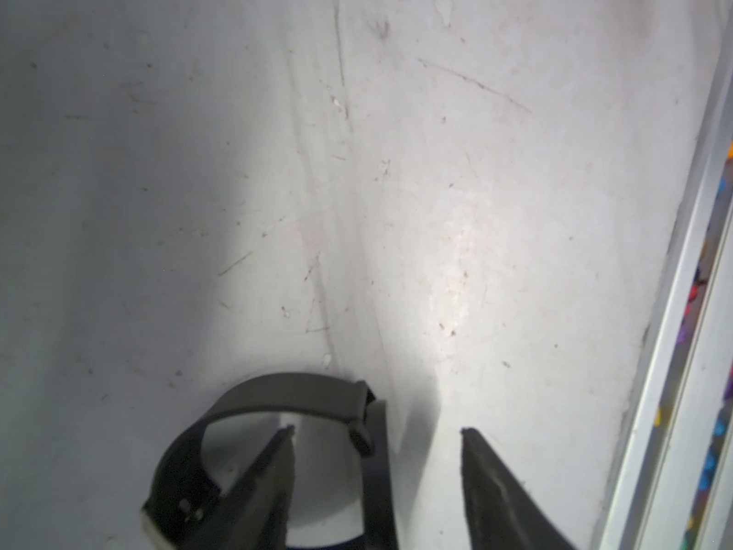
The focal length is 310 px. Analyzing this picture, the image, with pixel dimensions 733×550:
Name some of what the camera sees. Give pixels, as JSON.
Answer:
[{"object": "watch", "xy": [282, 392]}]

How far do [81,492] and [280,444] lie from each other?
7.3cm

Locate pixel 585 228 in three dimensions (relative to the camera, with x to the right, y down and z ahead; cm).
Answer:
(8.2, -1.7, 11.2)

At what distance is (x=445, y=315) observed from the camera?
0.359ft

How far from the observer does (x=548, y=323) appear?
0.11m

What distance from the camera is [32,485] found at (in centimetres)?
10.3

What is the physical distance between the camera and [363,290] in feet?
0.35

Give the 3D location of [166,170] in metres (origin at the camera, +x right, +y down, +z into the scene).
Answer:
(-0.062, -0.031, 0.100)

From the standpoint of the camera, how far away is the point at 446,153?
106 mm

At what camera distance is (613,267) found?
0.11m

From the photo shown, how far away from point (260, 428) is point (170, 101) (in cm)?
10.2

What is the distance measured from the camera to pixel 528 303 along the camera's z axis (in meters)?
0.11

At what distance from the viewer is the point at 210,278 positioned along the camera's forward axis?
0.337 feet

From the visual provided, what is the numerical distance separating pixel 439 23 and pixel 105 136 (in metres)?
0.11

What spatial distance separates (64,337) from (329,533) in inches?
4.16
